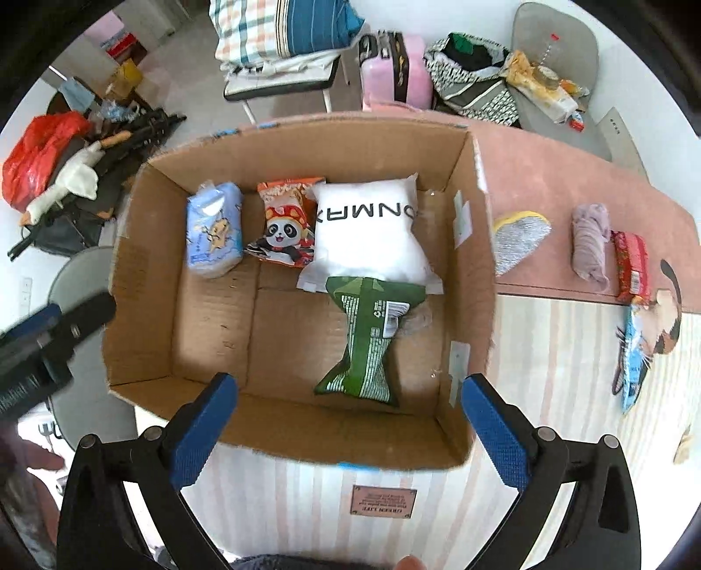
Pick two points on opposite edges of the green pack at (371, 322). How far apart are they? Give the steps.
True span ≈ 10.2 cm
Opposite edges: (359, 398), (378, 279)
Apparent span = sqrt((378 - 359)^2 + (398 - 279)^2) = 121 px
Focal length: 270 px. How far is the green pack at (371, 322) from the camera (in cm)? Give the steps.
Depth = focal length * true span / apparent span = 270 * 10.2 / 121 = 22.8 cm
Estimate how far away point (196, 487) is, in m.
0.278
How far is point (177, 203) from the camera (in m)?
0.280
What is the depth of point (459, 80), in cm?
62.2
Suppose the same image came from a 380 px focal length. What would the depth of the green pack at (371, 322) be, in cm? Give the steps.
Depth = focal length * true span / apparent span = 380 * 10.2 / 121 = 32.0 cm
